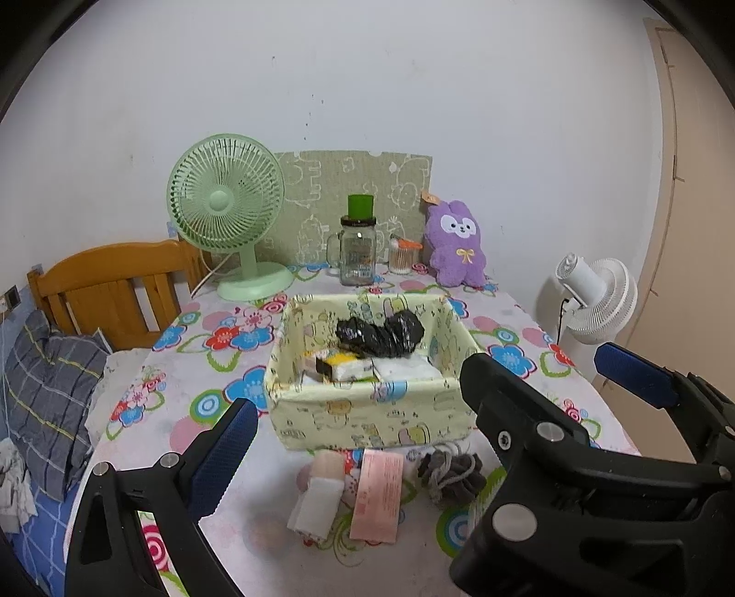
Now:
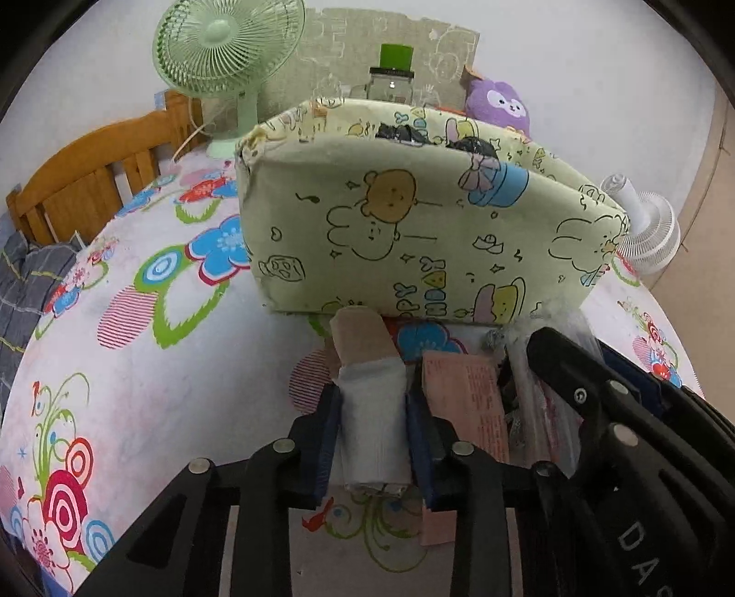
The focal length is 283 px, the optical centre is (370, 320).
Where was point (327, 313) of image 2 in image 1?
[319, 447]
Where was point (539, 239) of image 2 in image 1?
[425, 405]
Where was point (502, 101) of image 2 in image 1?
[453, 225]
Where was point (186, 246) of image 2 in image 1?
[223, 391]
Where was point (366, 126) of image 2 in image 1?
[329, 313]
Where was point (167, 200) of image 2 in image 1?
[196, 342]
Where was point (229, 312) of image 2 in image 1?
[263, 445]
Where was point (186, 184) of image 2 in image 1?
[208, 329]
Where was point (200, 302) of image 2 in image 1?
hidden
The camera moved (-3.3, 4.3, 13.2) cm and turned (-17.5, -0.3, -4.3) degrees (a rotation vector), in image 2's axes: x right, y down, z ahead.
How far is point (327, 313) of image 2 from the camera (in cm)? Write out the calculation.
Same point in image 1: (319, 447)
Lens distortion: too large to triangulate
Depth ≈ 15.3 cm
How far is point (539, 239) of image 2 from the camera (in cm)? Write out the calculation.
Same point in image 1: (425, 405)
Lens distortion: too large to triangulate
Depth ≈ 10.7 cm
